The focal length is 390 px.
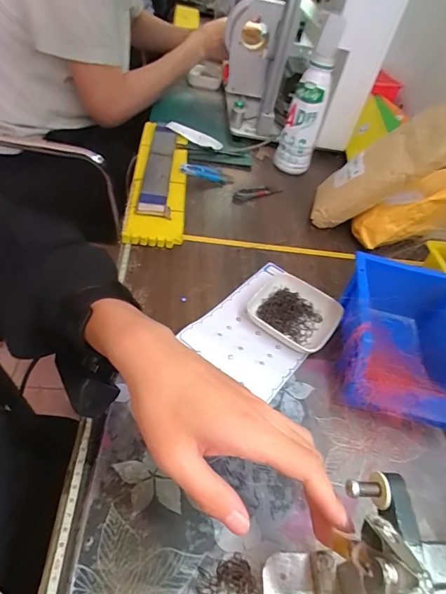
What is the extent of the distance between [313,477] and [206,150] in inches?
25.11

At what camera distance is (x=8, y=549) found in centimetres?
36.9

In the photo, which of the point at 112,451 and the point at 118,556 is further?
the point at 112,451

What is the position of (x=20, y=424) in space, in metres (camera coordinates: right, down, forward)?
(-0.253, 0.160, 0.492)

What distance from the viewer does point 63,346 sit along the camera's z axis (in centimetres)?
31.7

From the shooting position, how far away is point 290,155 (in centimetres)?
73.9

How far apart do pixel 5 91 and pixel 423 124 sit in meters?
0.728

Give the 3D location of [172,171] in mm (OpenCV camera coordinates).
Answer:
(-82, -205, 644)

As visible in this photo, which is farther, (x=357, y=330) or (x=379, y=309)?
(x=379, y=309)

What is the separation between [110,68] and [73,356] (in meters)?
0.638

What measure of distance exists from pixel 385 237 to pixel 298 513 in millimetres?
409

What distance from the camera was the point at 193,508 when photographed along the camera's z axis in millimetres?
317

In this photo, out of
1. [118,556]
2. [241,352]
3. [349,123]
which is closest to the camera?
[118,556]

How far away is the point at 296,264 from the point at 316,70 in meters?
0.342

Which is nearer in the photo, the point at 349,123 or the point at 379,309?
the point at 379,309

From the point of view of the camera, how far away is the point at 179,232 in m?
0.554

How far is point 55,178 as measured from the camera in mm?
810

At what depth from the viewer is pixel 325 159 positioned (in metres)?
0.826

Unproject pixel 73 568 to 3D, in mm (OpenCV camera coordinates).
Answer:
(-105, 191, 277)

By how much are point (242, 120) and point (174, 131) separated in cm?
17.6

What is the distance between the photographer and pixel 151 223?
1.796 feet

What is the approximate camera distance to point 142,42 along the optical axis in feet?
3.500

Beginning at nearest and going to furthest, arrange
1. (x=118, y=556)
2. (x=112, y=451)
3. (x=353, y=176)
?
(x=118, y=556) < (x=112, y=451) < (x=353, y=176)
